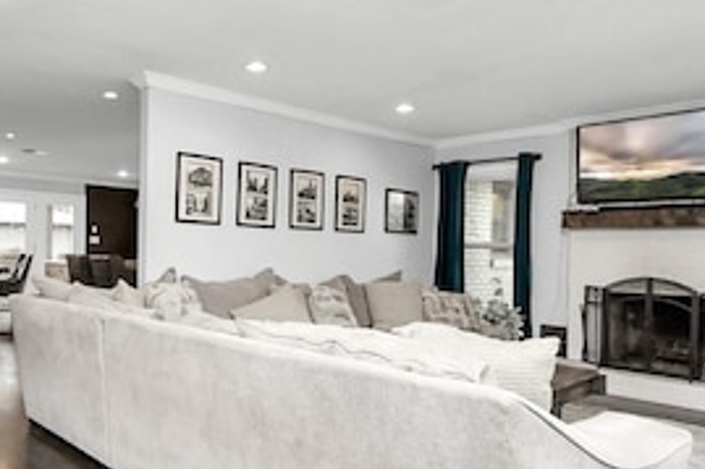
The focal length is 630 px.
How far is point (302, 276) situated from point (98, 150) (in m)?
4.10

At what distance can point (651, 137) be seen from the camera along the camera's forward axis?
20.1 feet

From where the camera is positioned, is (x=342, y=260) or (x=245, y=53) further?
(x=342, y=260)

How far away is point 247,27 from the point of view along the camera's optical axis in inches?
148

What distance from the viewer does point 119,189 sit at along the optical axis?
11.7 m

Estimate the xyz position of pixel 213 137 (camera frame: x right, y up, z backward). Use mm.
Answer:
(-1212, 815, -5161)

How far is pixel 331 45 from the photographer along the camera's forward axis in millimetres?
4161

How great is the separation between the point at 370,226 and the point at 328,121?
126 centimetres

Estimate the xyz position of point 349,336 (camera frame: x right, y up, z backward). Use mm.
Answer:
(-34, -337, -2092)

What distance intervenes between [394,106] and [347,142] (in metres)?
0.84

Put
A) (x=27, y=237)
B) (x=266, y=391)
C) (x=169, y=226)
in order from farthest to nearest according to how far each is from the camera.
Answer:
(x=27, y=237) → (x=169, y=226) → (x=266, y=391)

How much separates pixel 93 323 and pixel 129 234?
9.60m

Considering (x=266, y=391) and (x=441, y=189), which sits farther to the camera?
(x=441, y=189)

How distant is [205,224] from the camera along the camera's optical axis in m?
5.12

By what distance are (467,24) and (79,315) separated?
2743 mm

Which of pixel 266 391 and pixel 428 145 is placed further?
pixel 428 145

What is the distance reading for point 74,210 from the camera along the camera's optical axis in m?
11.2

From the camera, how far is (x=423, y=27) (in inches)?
154

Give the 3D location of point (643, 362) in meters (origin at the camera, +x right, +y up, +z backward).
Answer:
(2.45, -1.14, -6.15)

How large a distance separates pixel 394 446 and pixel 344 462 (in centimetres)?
21

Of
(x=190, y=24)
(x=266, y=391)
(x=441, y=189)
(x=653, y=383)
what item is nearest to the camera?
(x=266, y=391)

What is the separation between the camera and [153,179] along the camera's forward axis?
466 cm

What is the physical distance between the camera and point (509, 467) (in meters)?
1.47
